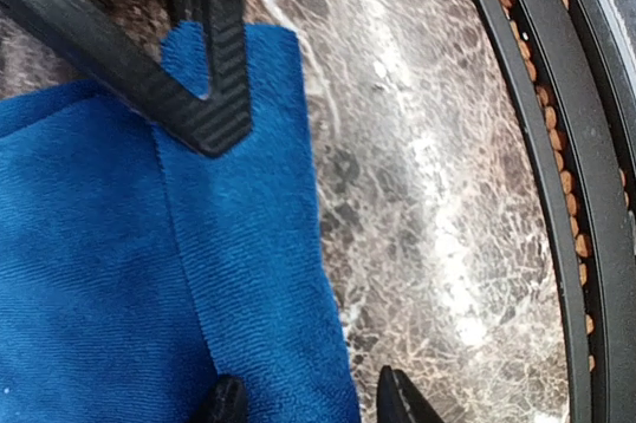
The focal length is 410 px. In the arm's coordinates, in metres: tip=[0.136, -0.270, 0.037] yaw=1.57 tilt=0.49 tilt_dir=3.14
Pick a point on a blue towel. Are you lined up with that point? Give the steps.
Blue towel: pixel (118, 268)
Where the gripper would land: (312, 389)
Error right in the picture ≈ -0.056 m
Error up in the picture ≈ 0.028 m
Picture right, in the arm's axes = (cos(yaw), sin(yaw)) = (cos(1.57), sin(1.57)) = (0.001, 1.000)
Picture up, in the arm's axes = (-sin(yaw), cos(yaw)) = (-1.000, 0.001)
Move = error right × picture right + error up × picture up = -0.056 × (0.001, 1.000) + 0.028 × (-1.000, 0.001) = (-0.028, -0.056) m
Target = tip + move = (0.136, -0.270) + (-0.028, -0.056) = (0.108, -0.326) m
Distance to move = √((-0.028)² + (-0.056)²) = 0.063 m
Lined up (within 0.02 m)? 0.063 ≥ 0.02, so no
